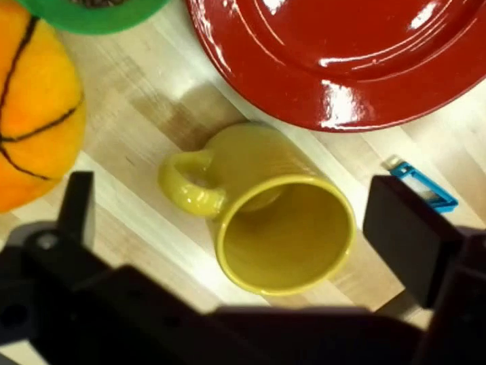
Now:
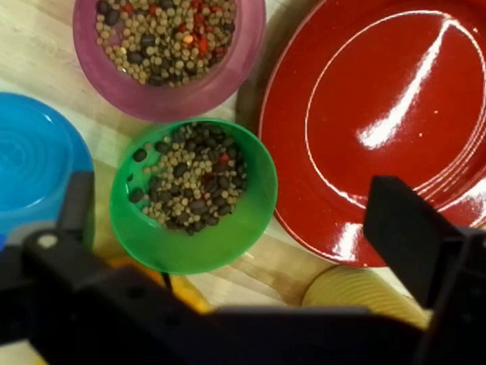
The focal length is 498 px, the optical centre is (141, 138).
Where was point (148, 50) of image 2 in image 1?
out of view
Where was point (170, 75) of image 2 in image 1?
out of view
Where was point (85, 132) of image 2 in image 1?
out of view
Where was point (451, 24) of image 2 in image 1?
out of view
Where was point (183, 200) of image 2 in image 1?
out of view
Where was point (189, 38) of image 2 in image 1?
out of view
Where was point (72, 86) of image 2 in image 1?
out of view
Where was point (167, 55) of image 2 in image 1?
out of view
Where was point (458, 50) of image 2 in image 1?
out of view
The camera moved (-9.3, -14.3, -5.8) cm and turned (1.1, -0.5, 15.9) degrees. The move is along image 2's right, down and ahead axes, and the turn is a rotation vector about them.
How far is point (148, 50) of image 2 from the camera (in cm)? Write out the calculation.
Same point in image 1: out of view, so can't triangulate
Estimated depth ~ 33.8 cm
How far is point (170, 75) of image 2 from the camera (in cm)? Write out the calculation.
Same point in image 1: out of view, so can't triangulate
Estimated depth ~ 34.4 cm
